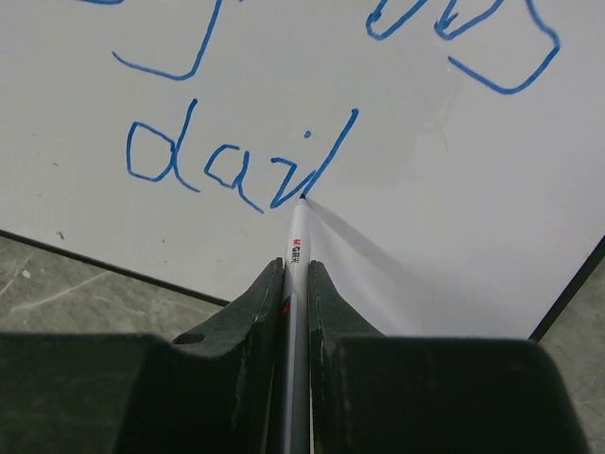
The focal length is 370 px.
depth at the spot at pixel (x=319, y=297) = 106 millimetres
the spot at pixel (x=232, y=156) farther than the spot at pixel (x=298, y=420) by = 98 millimetres
farther object (the spot at pixel (x=293, y=23) | the spot at pixel (x=88, y=133)) = the spot at pixel (x=88, y=133)
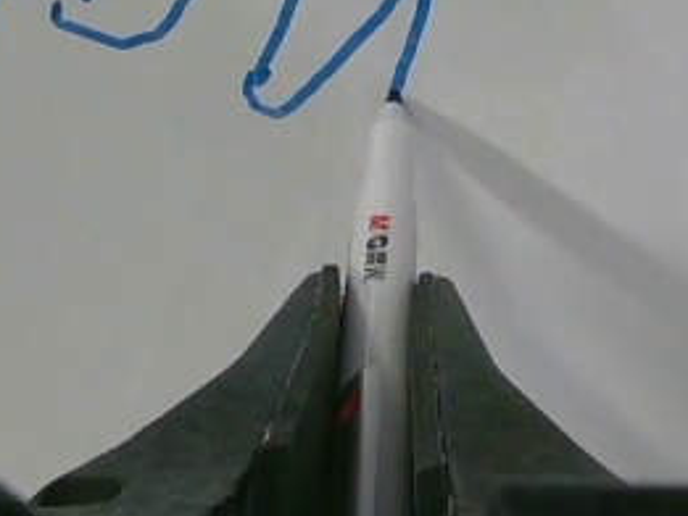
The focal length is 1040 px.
depth at the spot at pixel (x=293, y=322) = 126 millimetres
the spot at pixel (x=46, y=296) farther than the spot at pixel (x=386, y=175) by = 51 millimetres
farther object (the spot at pixel (x=304, y=304) | the spot at pixel (x=496, y=46)) = the spot at pixel (x=496, y=46)
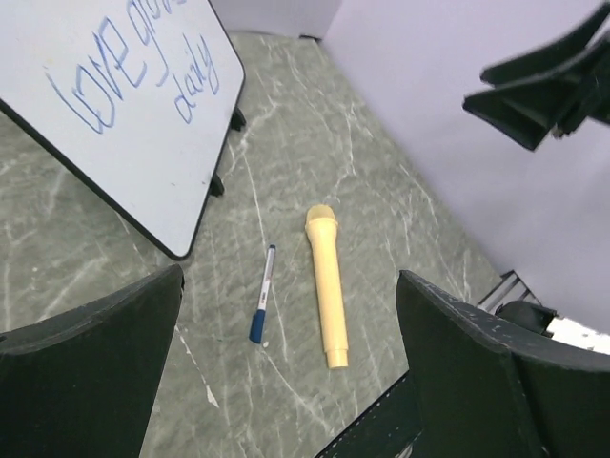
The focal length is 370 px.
depth at the spot at pixel (x=233, y=218) = 532 millimetres
the spot at pixel (x=293, y=363) farther than the spot at pixel (x=159, y=364) by = 334 millimetres
farther object (the spot at pixel (x=107, y=414) | the spot at pixel (x=31, y=276)) = the spot at pixel (x=31, y=276)
